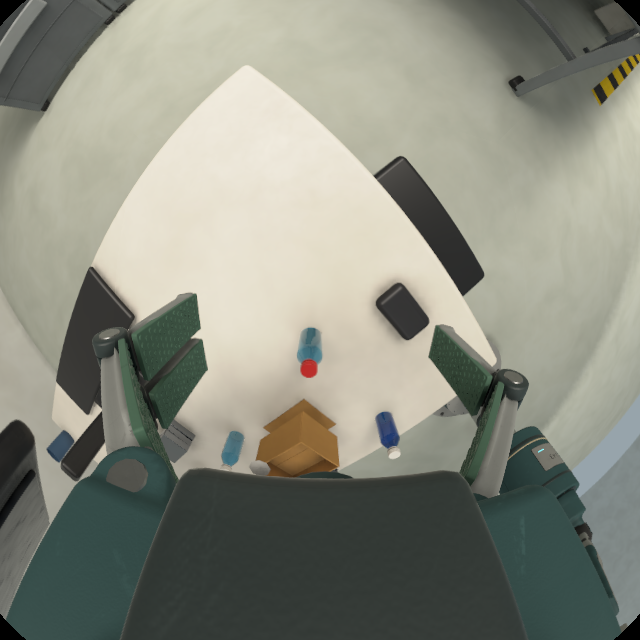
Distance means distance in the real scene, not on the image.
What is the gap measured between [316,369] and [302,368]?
19 mm

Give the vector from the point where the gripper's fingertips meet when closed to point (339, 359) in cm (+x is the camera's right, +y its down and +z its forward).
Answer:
(3.8, 6.0, 30.1)

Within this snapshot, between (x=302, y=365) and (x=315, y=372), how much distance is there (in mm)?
21

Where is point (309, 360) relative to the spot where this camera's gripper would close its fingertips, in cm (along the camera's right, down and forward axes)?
(-1.3, 4.4, 18.6)

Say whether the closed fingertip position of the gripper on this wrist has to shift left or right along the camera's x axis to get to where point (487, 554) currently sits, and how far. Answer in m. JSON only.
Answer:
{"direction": "right", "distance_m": 0.016}

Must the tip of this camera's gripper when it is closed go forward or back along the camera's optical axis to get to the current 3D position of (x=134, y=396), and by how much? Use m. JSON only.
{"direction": "back", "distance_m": 0.113}

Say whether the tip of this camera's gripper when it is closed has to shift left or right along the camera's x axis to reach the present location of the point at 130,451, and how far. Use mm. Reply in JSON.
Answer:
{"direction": "left", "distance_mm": 41}

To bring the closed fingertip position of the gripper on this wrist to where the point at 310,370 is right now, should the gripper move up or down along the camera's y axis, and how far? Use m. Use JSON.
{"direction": "down", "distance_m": 0.057}

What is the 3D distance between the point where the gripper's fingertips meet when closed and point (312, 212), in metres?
0.272

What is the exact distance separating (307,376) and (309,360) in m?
0.023

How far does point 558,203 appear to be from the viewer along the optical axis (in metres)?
0.978

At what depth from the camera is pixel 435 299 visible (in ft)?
1.423

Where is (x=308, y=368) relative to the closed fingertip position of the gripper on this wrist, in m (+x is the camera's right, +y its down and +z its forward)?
(-0.014, 0.054, 0.180)

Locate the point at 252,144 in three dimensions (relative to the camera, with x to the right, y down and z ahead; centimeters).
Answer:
(-10.5, -27.4, 33.6)

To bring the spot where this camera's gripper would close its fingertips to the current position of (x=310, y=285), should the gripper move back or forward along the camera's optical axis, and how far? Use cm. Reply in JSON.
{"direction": "forward", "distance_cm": 24.9}

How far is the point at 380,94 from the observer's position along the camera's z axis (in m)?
0.842

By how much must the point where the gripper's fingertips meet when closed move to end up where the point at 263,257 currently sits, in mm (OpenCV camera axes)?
(-89, -113, 230)

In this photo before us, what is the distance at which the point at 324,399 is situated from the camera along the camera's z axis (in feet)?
1.678

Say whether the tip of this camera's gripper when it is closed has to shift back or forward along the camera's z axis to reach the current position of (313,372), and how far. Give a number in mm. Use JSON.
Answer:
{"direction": "forward", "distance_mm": 182}

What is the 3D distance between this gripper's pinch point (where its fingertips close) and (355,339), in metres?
0.294
